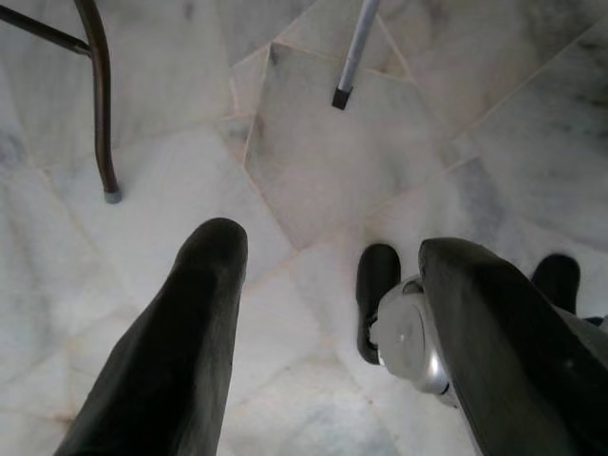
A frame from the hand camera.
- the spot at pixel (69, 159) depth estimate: 65 cm.
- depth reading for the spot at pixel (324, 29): 62 cm.
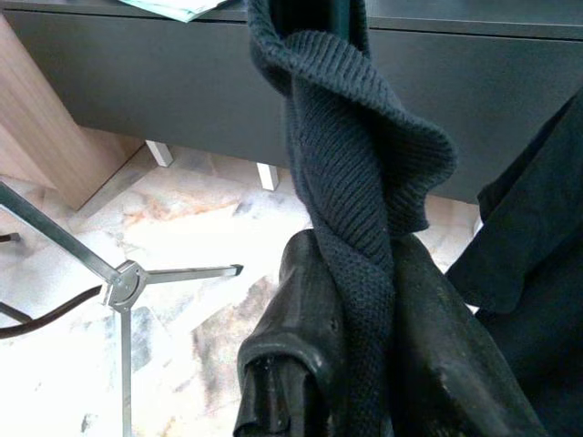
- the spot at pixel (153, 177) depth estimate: 124 cm.
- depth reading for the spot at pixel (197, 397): 77 cm.
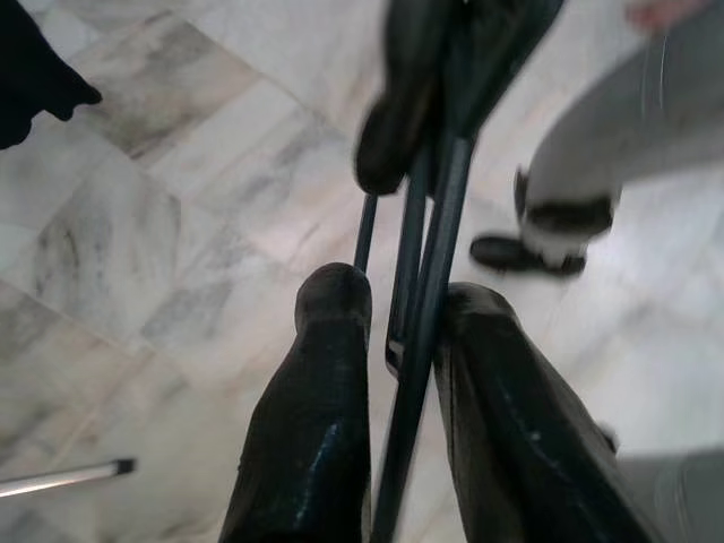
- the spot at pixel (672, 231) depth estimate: 79 cm.
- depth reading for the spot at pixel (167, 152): 95 cm.
